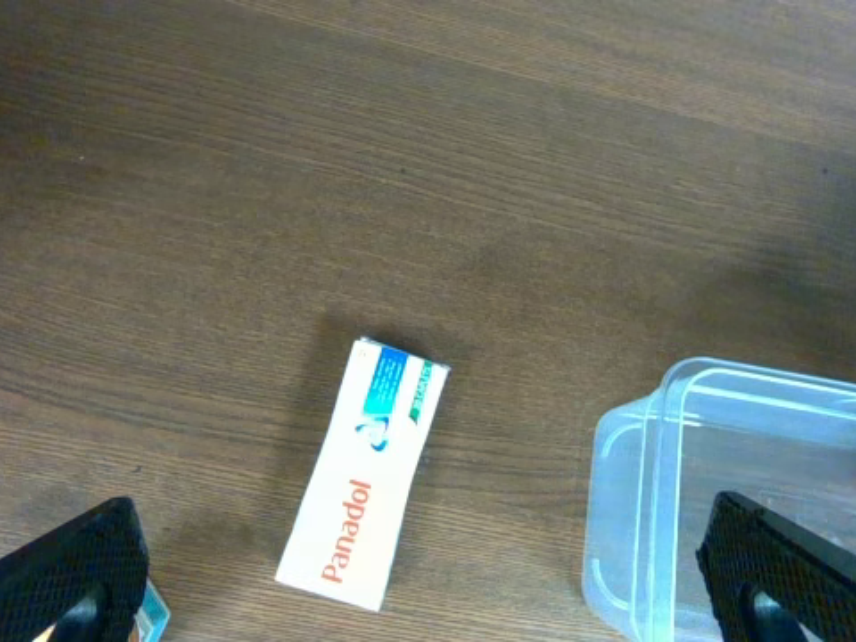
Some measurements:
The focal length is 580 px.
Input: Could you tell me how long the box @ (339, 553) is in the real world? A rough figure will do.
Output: 5 in.
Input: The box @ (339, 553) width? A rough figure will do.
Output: 2 in.
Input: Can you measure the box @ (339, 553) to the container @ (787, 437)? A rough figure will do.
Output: 11 in.
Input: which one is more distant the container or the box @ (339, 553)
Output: The container.
